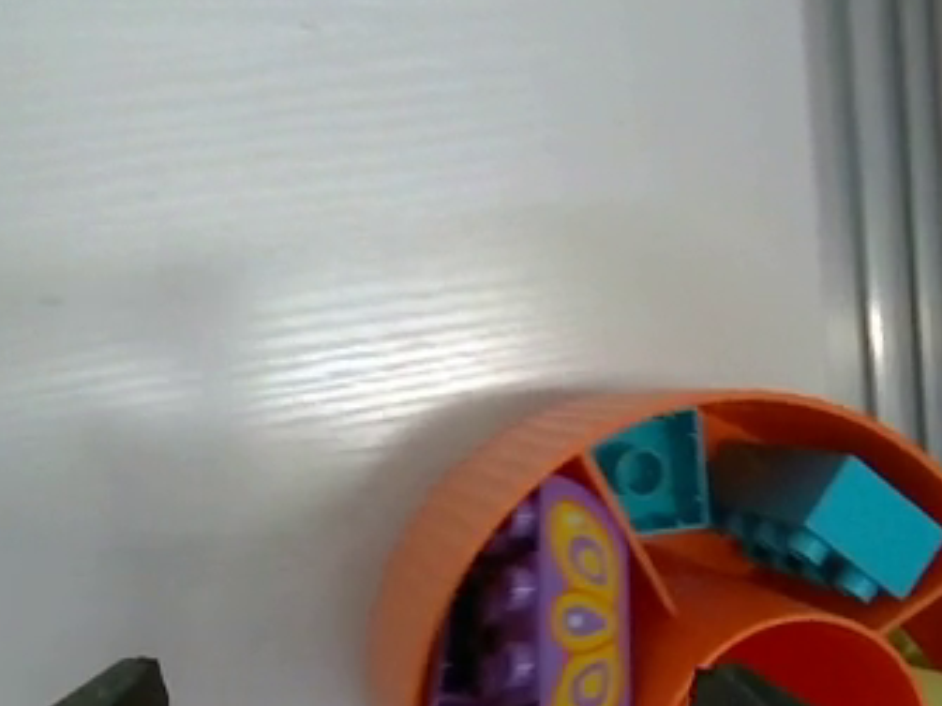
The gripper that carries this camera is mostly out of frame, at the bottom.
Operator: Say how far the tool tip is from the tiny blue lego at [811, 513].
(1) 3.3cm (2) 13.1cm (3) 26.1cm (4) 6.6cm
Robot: (2)
